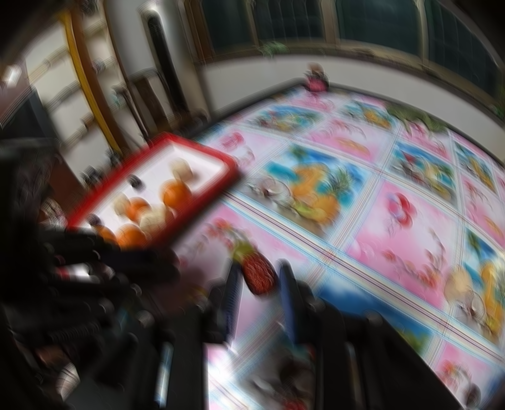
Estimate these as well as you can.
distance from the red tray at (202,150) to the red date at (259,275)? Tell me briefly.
Estimated: 0.231 meters.
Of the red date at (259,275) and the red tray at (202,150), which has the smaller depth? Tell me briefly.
The red date, I think.
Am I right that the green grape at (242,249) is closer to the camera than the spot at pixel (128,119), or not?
yes
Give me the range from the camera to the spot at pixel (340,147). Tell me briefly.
About 0.273 meters.
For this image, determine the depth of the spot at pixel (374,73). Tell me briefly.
Somewhere near 0.769 meters.
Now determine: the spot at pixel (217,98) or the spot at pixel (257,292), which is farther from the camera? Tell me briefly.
It's the spot at pixel (217,98).
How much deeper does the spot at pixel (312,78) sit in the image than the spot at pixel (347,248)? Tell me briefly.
0.269 meters, approximately.
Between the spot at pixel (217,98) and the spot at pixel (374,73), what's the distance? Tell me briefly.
Around 1.521 meters, point to point.
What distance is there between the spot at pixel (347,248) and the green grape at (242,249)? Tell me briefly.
About 0.099 meters.
